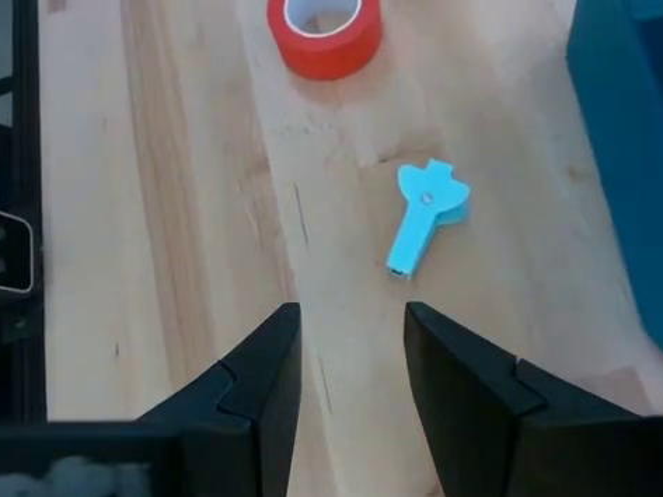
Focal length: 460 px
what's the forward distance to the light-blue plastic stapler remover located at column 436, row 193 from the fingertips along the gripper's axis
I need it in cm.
Roughly 10.2 centimetres.
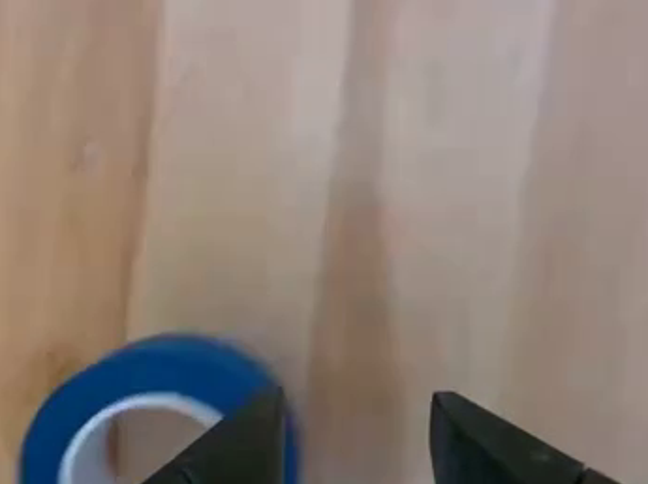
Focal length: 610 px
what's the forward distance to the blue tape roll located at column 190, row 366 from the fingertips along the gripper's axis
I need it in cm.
Roughly 2.4 centimetres.
